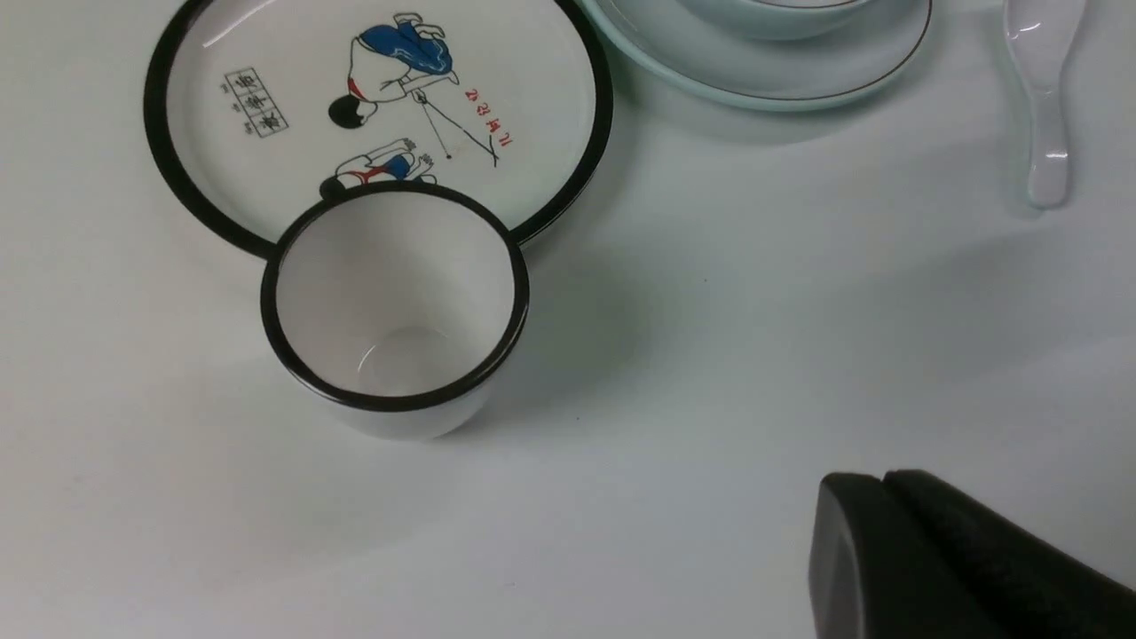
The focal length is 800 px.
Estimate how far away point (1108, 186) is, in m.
0.381
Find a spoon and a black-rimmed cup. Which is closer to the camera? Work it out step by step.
Spoon: at (1047, 27), depth ≈ 42.5 cm
Black-rimmed cup: at (396, 276), depth ≈ 27.7 cm
Depths: 27.7 < 42.5
Closer: black-rimmed cup
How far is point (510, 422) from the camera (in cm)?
29.9
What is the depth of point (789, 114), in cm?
37.9
